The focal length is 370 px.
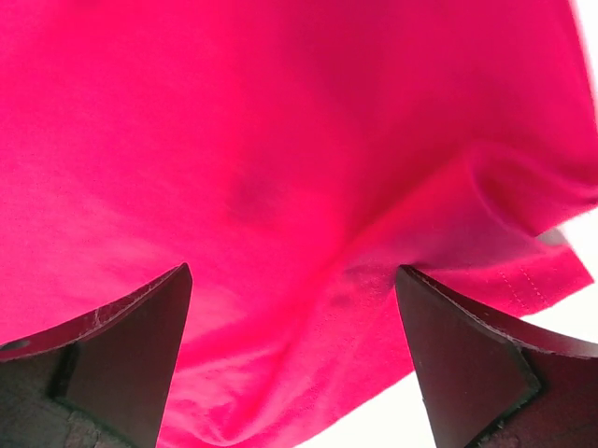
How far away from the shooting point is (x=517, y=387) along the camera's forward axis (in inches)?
2.73

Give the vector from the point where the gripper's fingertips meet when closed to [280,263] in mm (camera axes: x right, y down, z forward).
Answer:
(-6, -3, 21)

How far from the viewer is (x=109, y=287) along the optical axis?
0.211 metres

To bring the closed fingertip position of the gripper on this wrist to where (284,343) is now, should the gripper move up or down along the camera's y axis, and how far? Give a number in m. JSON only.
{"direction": "down", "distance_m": 0.042}

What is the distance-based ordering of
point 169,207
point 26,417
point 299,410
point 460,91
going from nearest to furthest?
point 26,417 → point 460,91 → point 169,207 → point 299,410

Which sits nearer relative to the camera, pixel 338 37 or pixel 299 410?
pixel 338 37

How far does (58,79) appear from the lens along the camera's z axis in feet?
0.500

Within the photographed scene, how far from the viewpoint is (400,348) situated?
0.177 metres

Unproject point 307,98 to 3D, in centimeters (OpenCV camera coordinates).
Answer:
(0.4, -4.5, 13.0)

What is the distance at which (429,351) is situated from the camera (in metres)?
0.114

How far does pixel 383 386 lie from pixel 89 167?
0.184 meters

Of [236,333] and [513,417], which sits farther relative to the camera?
[236,333]

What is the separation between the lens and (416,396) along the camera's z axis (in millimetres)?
190

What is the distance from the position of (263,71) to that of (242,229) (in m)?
0.068

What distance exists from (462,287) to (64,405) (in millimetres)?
141

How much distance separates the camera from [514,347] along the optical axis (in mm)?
71

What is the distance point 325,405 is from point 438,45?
19.0 centimetres

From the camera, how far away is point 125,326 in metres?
0.093

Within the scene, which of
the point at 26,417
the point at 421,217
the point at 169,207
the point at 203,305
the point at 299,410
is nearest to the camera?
the point at 26,417

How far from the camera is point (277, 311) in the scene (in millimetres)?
185

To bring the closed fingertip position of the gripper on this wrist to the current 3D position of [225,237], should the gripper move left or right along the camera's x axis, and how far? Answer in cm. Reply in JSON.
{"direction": "left", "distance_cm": 3.1}

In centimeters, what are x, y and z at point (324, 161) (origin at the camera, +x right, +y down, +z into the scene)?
(1.1, -2.4, 14.0)

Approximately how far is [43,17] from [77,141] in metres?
0.049

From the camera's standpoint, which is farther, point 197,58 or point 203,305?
point 203,305

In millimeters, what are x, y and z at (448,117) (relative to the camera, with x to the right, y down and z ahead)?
(51, -36, 122)

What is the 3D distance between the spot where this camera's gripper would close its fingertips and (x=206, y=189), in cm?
5.4

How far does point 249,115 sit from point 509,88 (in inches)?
3.48
